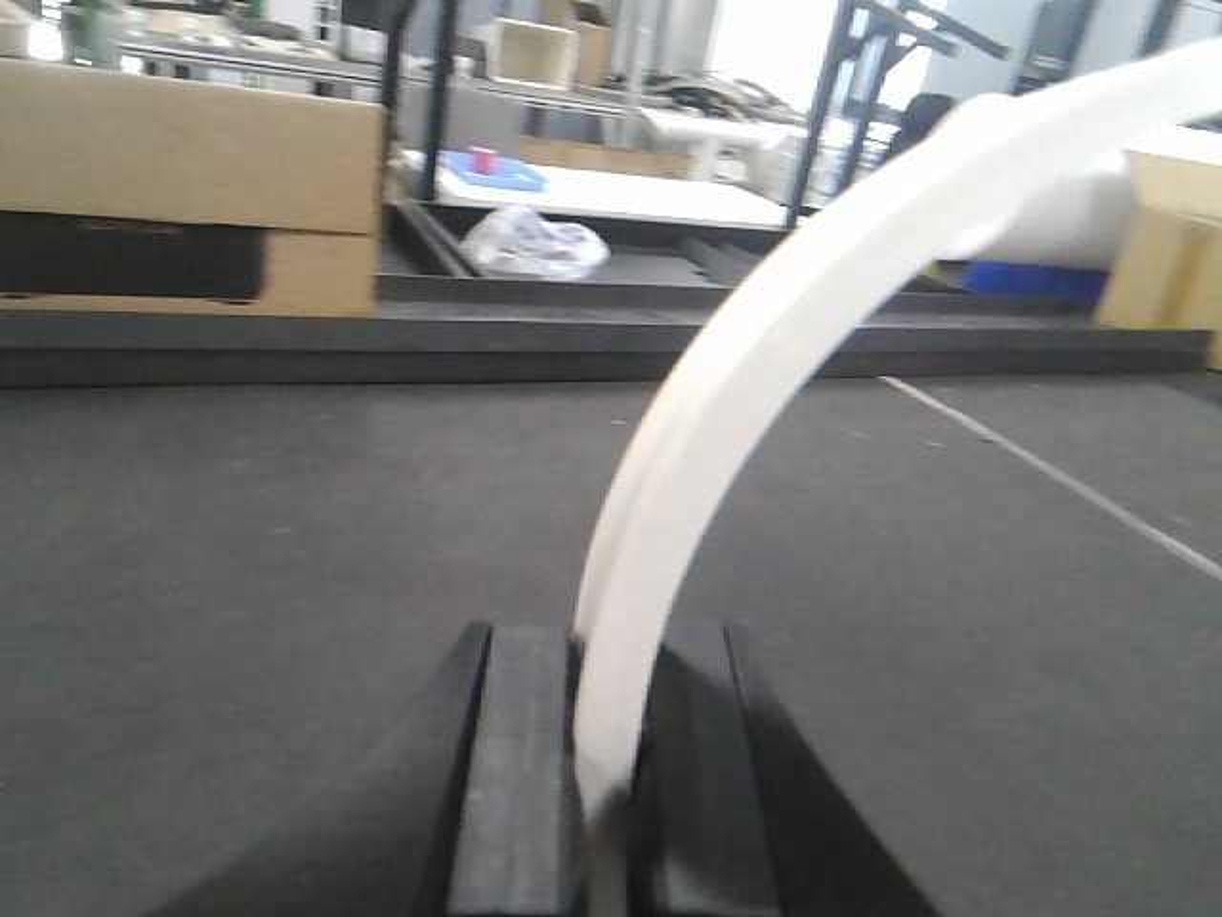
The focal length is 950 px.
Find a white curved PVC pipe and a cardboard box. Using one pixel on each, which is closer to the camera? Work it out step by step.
White curved PVC pipe: at (999, 148), depth ≈ 9.6 cm
Cardboard box: at (159, 195), depth ≈ 89.7 cm
Compare the depths: 9.6 < 89.7
Closer to the camera: white curved PVC pipe
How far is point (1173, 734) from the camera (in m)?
0.692
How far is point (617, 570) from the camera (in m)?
0.106
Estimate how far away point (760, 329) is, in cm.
10.1
